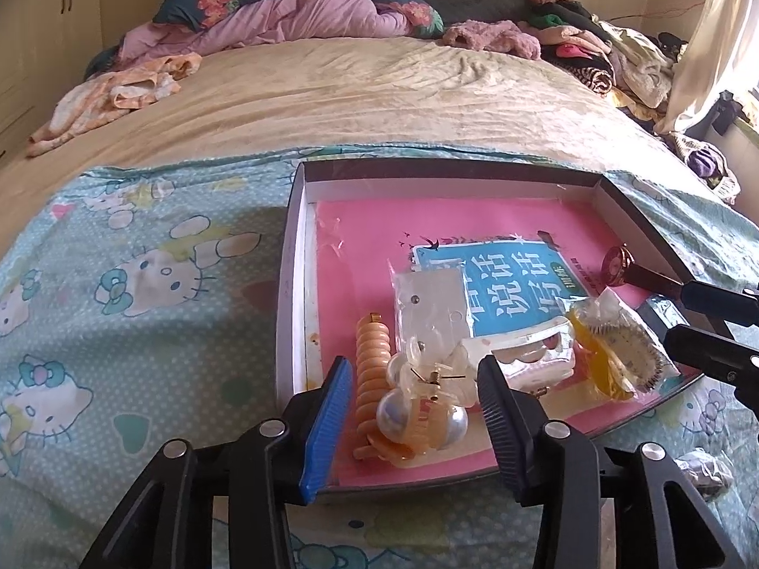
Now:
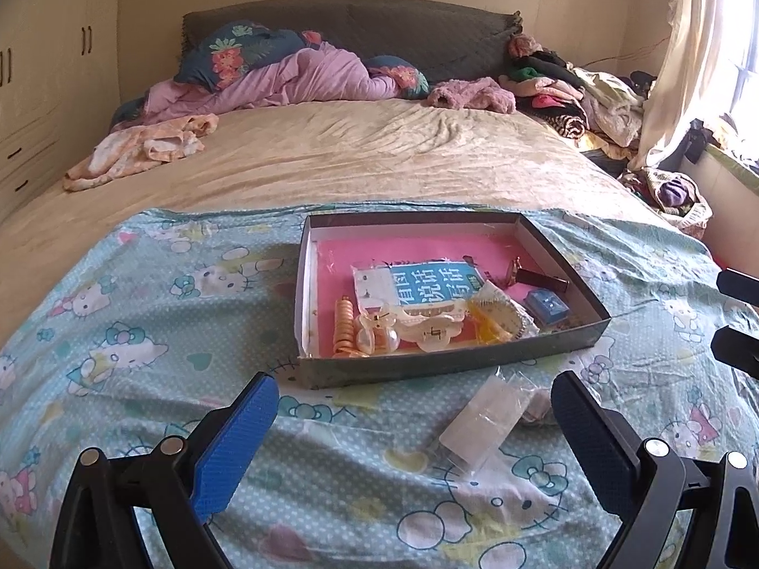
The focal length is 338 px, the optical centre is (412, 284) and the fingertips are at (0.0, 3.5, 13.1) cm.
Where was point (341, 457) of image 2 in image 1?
out of view
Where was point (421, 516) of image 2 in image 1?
out of view
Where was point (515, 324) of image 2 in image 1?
[646, 363]
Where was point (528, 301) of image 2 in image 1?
[642, 313]
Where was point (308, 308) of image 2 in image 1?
[304, 330]
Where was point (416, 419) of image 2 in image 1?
[513, 550]
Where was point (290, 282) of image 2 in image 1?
[271, 279]
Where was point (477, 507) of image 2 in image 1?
out of view
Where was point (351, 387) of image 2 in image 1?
[395, 502]
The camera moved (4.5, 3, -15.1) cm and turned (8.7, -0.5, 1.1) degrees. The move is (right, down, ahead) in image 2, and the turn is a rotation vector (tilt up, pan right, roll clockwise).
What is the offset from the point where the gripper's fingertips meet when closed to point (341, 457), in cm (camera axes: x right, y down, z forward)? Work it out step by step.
Same point in image 1: out of view, so can't triangulate
Depth ≈ 20.6 cm
Right of the camera ≈ -4.9 cm
Down from the camera ≈ 11.8 cm
Offset = (right, down, depth) - fingertips = (-4.9, 11.8, 20.6) - (0.0, 3.5, 13.1) = (-4.9, 8.3, 7.5) cm
Between the fingers? no
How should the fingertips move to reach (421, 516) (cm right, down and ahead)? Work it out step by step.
Same point in image 1: out of view, so can't triangulate
Depth ≈ 19.0 cm
Right of the camera ≈ 0.6 cm
Down from the camera ≈ 15.8 cm
Offset = (right, down, depth) - fingertips = (0.6, 15.8, 19.0) - (0.0, 3.5, 13.1) = (0.6, 12.3, 5.9) cm
Between the fingers? no
